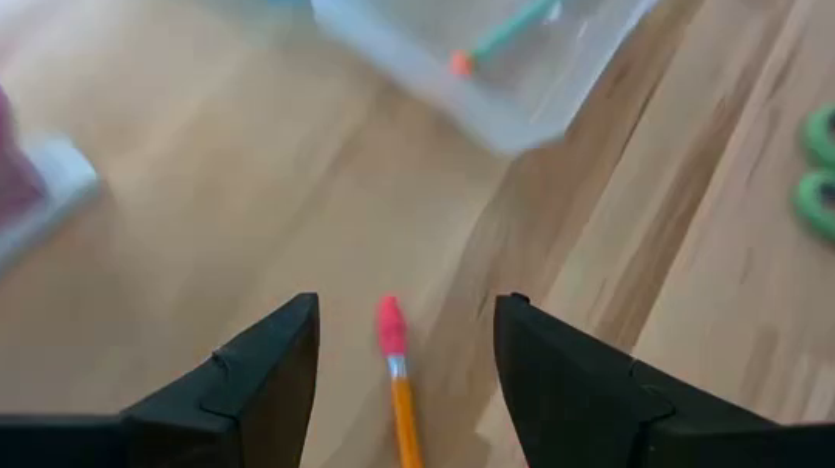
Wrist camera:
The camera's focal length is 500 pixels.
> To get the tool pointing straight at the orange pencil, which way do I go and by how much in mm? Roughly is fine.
left 1; down 55
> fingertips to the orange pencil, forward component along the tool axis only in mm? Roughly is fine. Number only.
91
